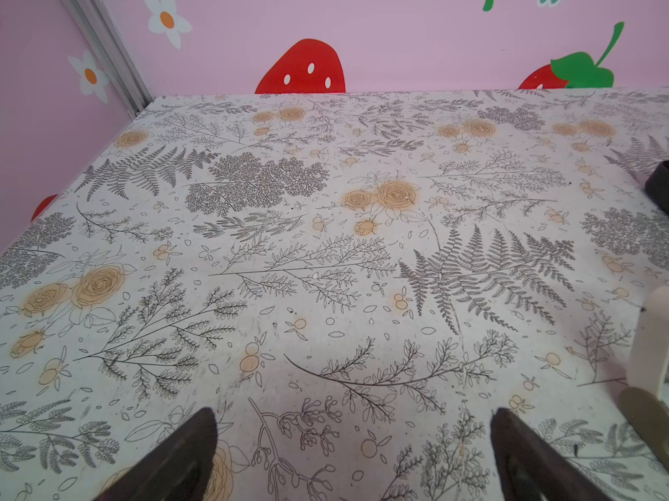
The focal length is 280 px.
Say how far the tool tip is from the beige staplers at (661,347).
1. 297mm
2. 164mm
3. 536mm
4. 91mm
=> 2. 164mm
